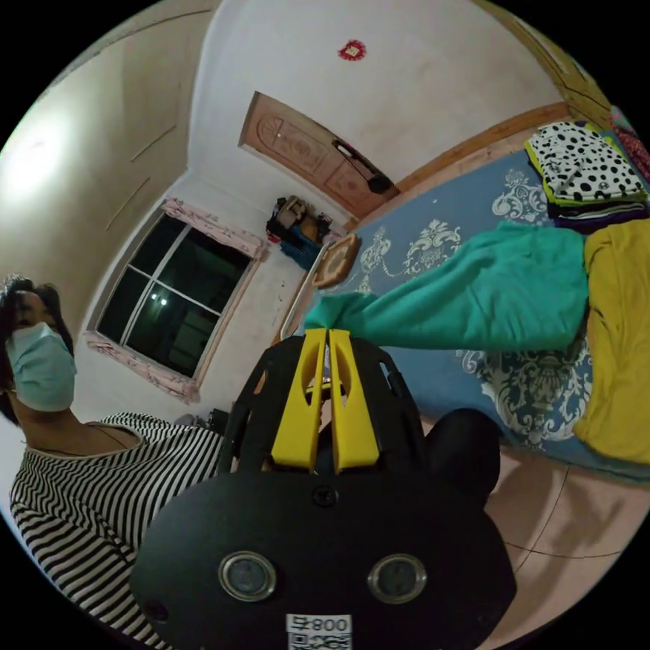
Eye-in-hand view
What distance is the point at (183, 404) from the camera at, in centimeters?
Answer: 241.4
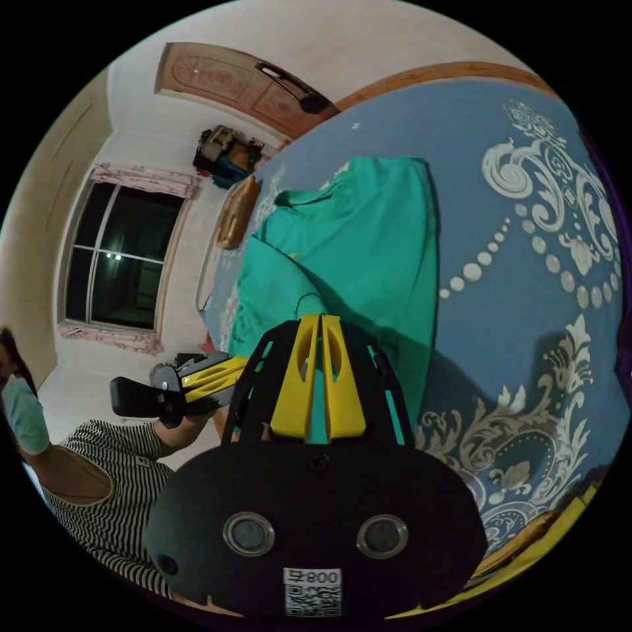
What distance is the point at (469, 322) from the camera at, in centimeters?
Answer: 12.9
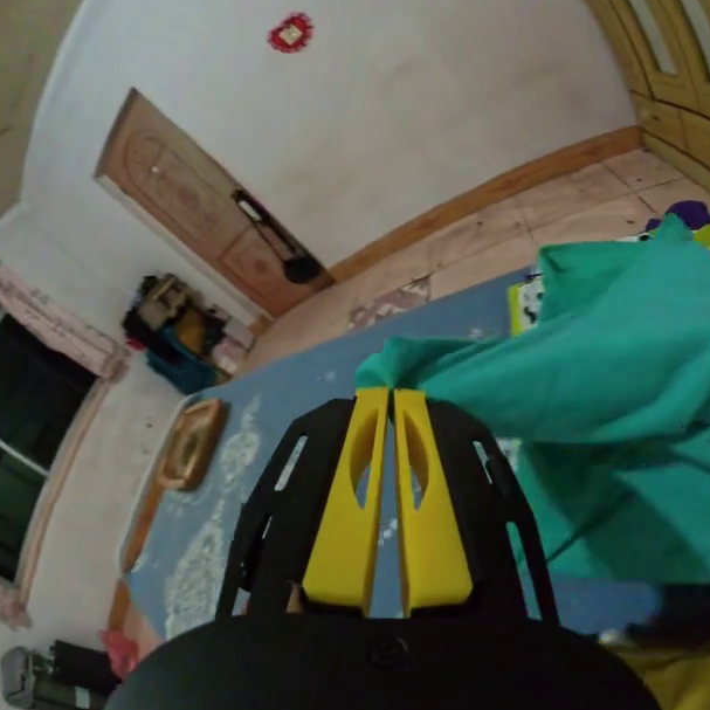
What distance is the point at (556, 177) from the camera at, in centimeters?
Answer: 148.6
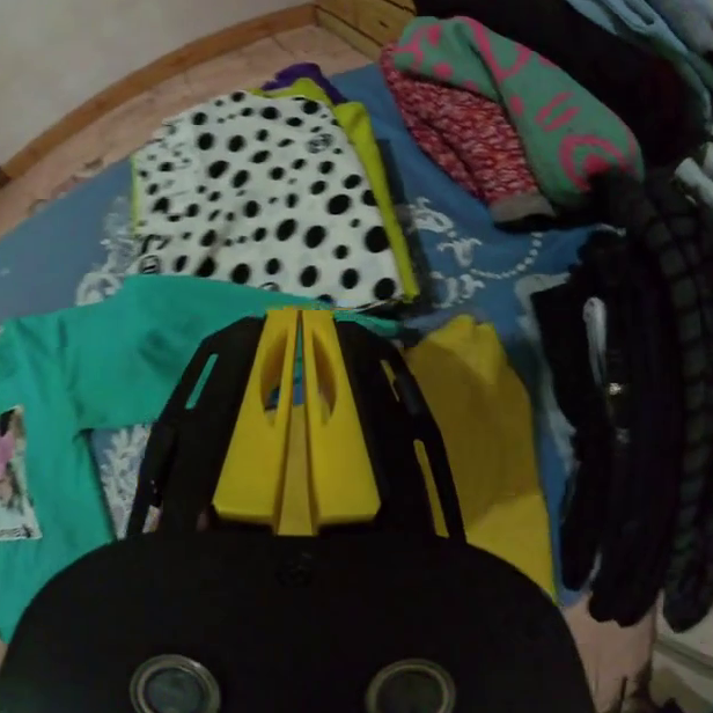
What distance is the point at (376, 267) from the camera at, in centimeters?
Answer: 25.9
